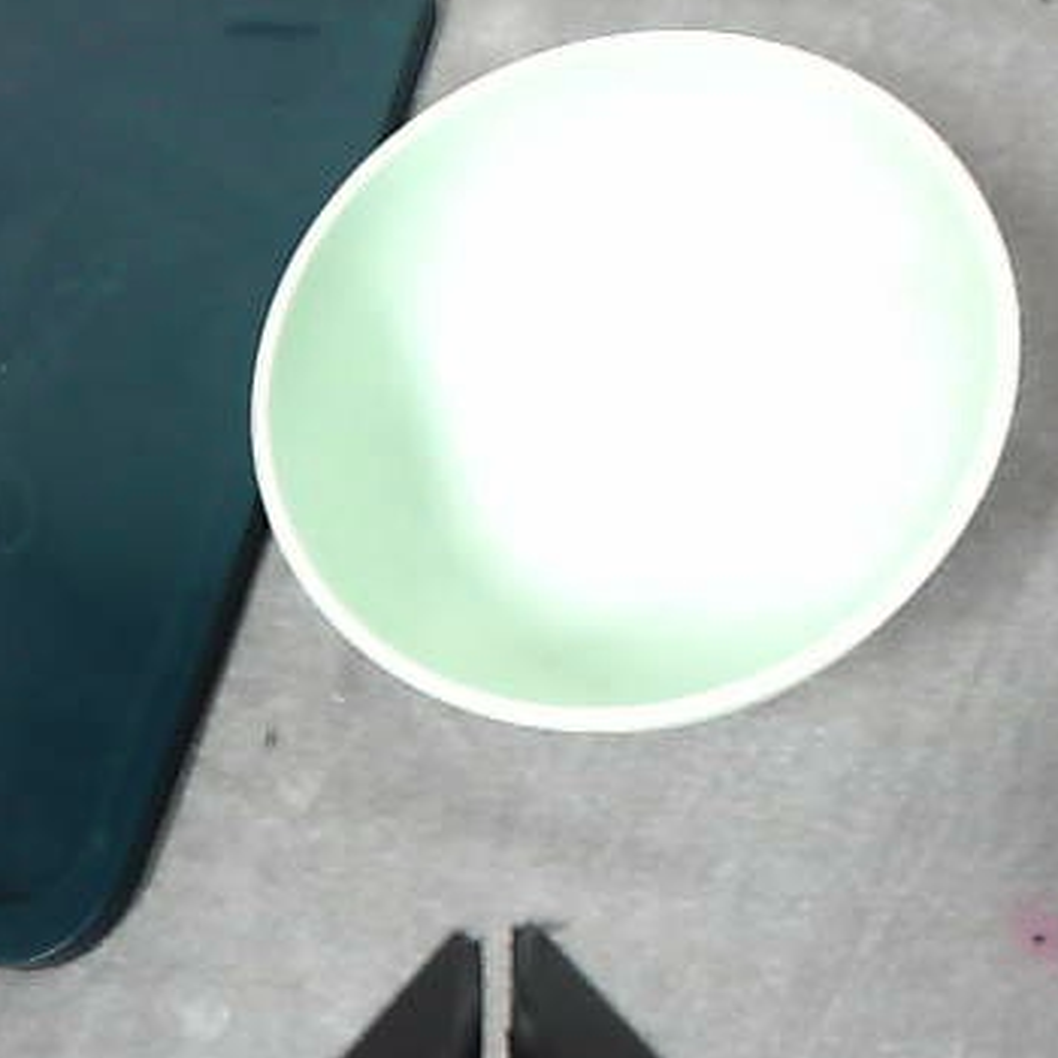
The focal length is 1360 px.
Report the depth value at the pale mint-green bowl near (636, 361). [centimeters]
Roughly 30.9 cm from the viewpoint.
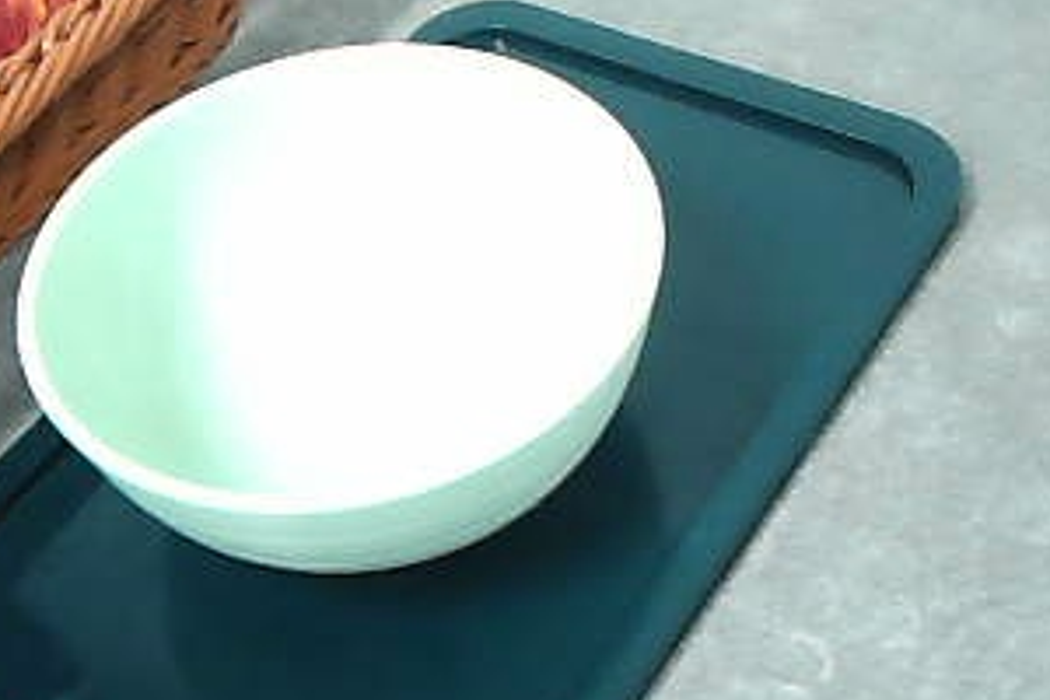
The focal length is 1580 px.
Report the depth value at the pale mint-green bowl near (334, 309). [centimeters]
Roughly 36.7 cm from the viewpoint.
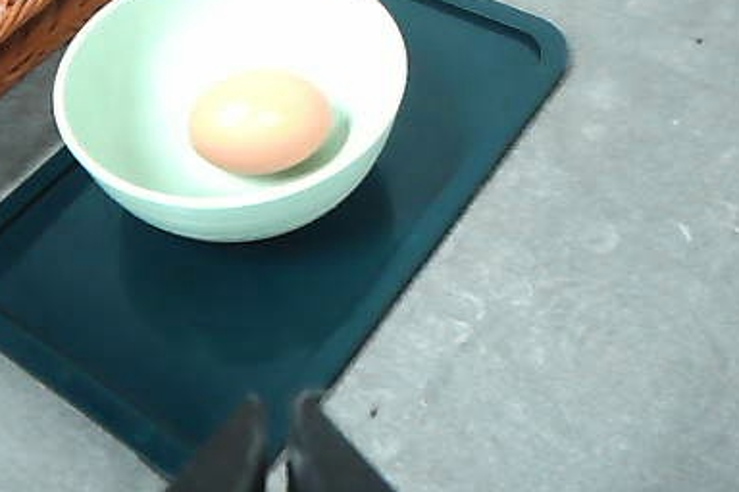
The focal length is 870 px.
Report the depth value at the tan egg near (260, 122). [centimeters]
Roughly 33.3 cm from the viewpoint.
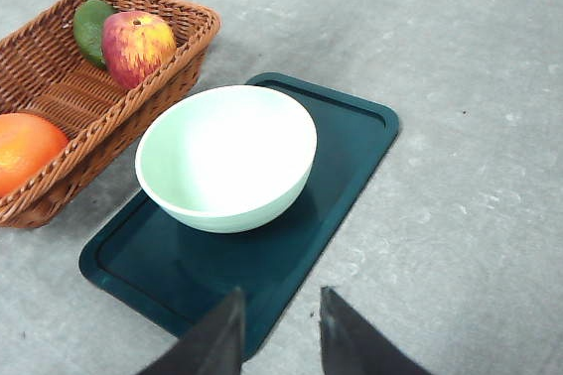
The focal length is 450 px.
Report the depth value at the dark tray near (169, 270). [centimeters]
Roughly 33.9 cm from the viewpoint.
